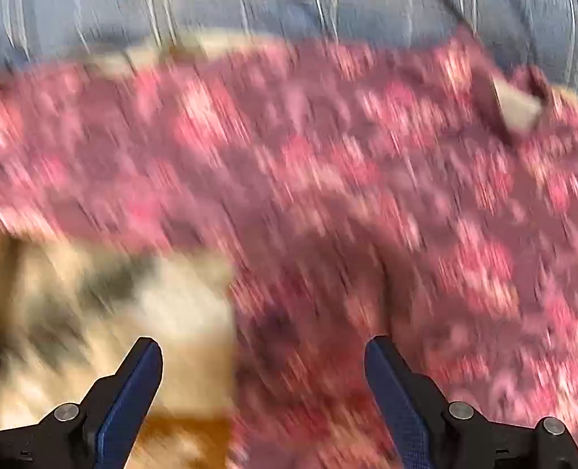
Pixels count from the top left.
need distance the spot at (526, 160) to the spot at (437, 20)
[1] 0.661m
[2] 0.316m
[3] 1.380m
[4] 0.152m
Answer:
[4] 0.152m
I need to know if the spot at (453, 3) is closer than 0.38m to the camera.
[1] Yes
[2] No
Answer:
[1] Yes
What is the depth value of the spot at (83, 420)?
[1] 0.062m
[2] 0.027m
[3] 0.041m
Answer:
[1] 0.062m
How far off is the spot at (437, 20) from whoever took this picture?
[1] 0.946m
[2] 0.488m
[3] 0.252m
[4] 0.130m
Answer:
[3] 0.252m
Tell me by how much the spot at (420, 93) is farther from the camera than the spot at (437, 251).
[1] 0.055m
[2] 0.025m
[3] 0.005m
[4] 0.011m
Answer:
[1] 0.055m
